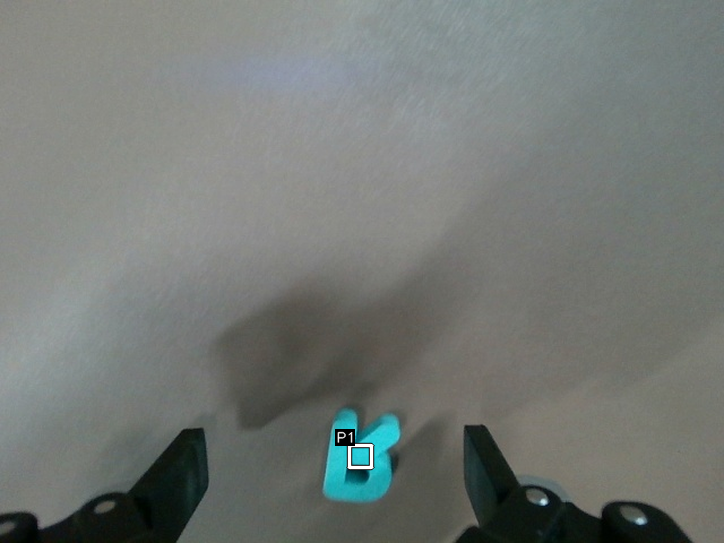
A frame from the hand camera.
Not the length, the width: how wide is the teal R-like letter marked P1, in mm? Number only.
24
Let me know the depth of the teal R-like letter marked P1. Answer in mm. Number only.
163
